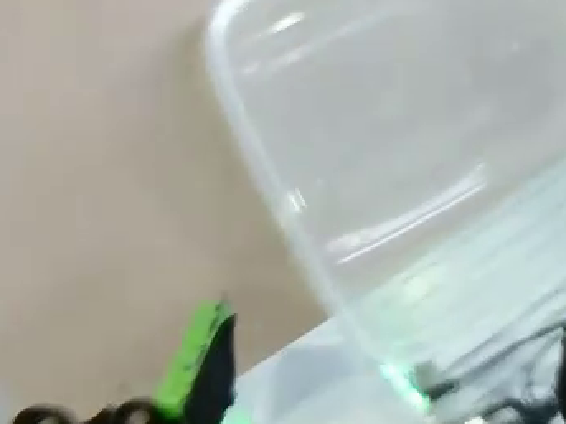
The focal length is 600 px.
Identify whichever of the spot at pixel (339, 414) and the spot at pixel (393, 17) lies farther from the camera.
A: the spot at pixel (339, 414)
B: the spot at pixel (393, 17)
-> A
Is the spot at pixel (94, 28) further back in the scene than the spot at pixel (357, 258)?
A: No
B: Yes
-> A
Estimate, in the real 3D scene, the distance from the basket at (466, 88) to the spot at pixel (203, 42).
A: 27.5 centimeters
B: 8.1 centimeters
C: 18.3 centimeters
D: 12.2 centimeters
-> C
